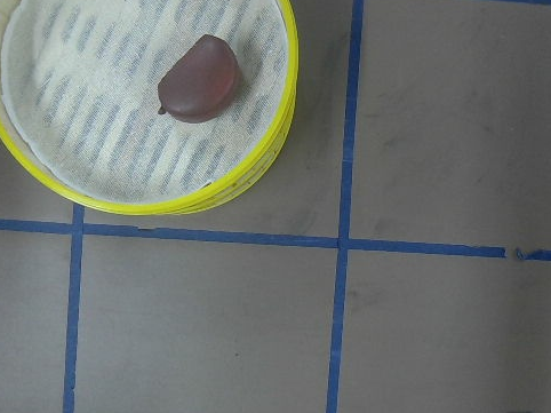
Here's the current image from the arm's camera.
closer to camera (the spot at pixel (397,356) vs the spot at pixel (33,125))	the spot at pixel (33,125)
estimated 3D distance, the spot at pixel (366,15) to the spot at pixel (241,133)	18.3 cm
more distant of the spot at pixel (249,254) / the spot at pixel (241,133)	the spot at pixel (249,254)
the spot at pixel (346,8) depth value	48.9 cm
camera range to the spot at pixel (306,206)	49.0 cm
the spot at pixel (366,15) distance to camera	48.9 cm
